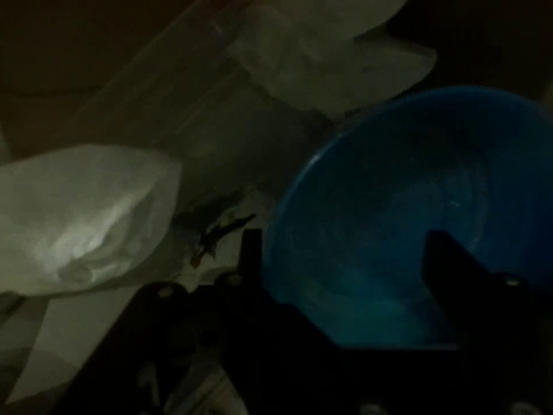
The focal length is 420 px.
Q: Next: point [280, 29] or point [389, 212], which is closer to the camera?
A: Point [280, 29]
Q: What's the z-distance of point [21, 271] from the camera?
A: ~11.6 cm
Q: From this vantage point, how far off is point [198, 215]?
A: ~17.8 cm
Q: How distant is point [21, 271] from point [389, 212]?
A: ~14.4 cm
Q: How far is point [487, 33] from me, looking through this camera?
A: ~16.2 cm
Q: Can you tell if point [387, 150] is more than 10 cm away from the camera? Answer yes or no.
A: Yes
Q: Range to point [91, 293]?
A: ~16.6 cm
